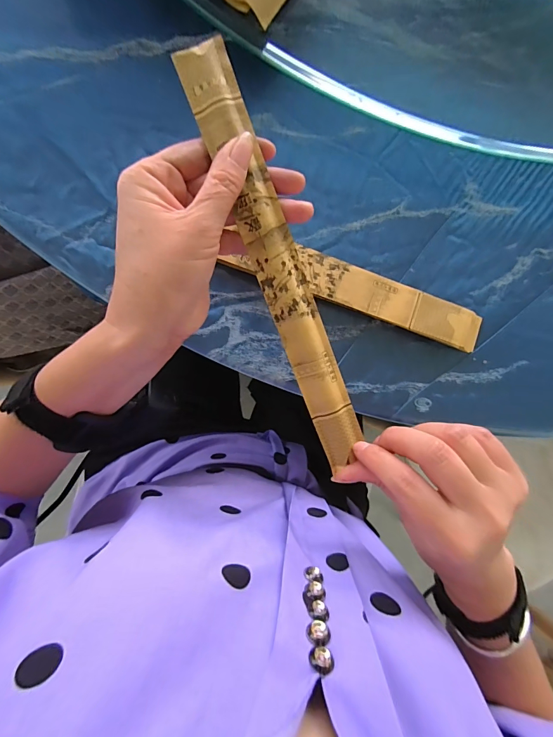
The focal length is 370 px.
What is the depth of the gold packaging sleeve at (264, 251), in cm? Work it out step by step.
Endpoints: (197, 46), (344, 468)
True span ≈ 26.9 cm
Span in pixels = √((344 - 197)² + (468 - 46)²) = 447 px
Distance from the camera = focal length · true span / span in pixels = 370 · 26.9 / 447 = 22.3 cm
